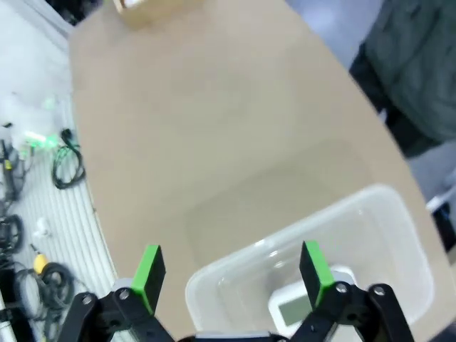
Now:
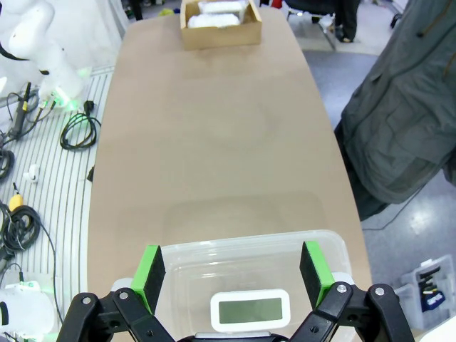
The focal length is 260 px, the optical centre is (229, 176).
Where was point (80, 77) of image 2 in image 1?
[47, 109]
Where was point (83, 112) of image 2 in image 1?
[64, 143]
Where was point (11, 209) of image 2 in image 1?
[39, 271]
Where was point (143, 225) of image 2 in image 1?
[167, 245]
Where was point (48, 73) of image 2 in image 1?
[11, 124]
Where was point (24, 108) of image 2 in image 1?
[8, 167]
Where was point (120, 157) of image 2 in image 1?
[114, 179]
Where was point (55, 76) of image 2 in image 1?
[19, 123]
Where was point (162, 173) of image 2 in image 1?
[164, 180]
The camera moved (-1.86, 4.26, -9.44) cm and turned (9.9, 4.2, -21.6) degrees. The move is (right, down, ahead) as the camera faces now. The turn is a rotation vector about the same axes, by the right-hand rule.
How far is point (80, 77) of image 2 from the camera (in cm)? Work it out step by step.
Same point in image 1: (47, 109)
Lens distortion: too large to triangulate
Estimated depth ≈ 84.7 cm
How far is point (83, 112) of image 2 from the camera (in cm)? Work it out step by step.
Same point in image 1: (64, 143)
Lens distortion: too large to triangulate
Estimated depth ≈ 82.2 cm
